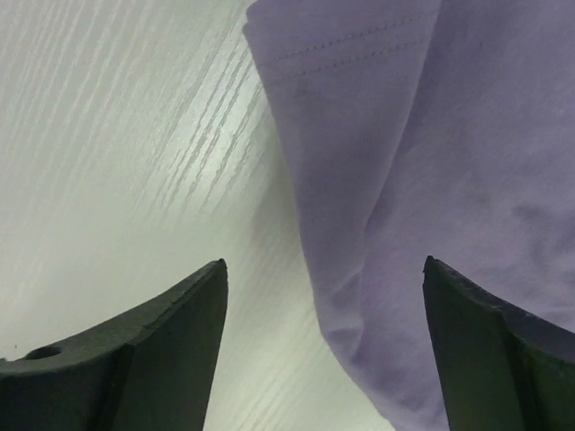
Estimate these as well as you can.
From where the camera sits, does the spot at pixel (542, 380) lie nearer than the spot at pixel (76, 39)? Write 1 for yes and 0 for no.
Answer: 1
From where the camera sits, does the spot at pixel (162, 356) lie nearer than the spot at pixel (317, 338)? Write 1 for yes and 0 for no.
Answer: 1
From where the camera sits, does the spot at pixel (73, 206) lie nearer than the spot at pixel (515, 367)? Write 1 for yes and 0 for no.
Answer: 0
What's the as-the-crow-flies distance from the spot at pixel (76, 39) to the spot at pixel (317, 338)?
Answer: 15.0 cm
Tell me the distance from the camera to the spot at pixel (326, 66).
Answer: 14.8 cm
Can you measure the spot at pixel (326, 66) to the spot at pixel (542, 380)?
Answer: 11.9 cm
